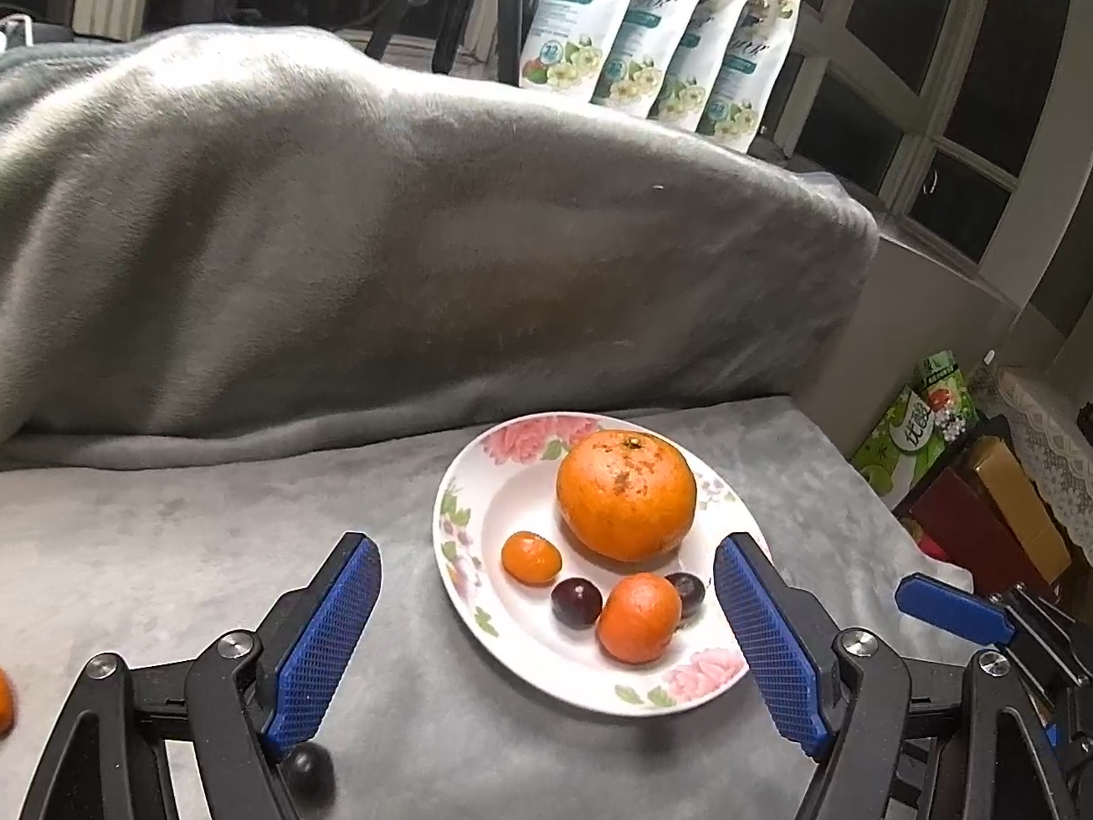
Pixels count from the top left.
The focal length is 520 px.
Turn the image upside down: which of the dark plum or the mandarin located at (x=639, y=617) would now appear lower? Answer: The mandarin
If the dark plum were pushed sideways until it fit snugly against the mandarin located at (x=639, y=617), which way would it travel in the photo, right or left? Answer: Right
If this image were mirrored top-to-bottom, would the mandarin located at (x=639, y=617) then be to the left or right of the dark plum? Answer: Right
